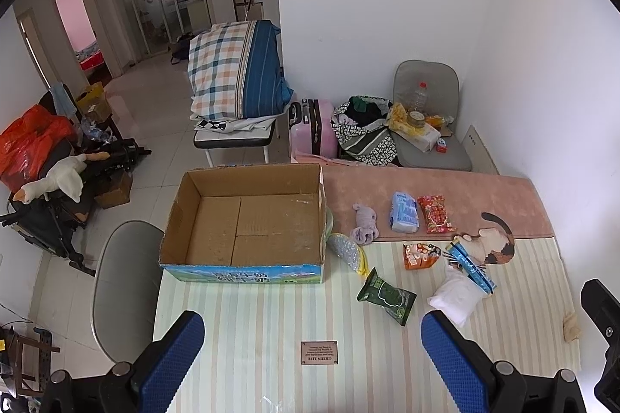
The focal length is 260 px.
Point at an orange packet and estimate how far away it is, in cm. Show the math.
Pixel: (417, 254)
Edges: (421, 242), (423, 269)
Apparent span = √((423 - 421)² + (269 - 242)²) = 27 px
Real span ≈ 5.7 cm
Distance = focal length · real span / apparent span = 260 · 5.7 / 27 = 54.9 cm
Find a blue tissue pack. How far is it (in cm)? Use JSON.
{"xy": [404, 212], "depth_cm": 58.0}
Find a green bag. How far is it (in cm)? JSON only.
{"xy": [387, 295], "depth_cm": 47.9}
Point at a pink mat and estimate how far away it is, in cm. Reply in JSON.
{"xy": [439, 187], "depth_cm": 65.6}
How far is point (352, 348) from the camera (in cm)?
46.9
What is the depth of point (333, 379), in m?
0.440
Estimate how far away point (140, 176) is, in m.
1.598
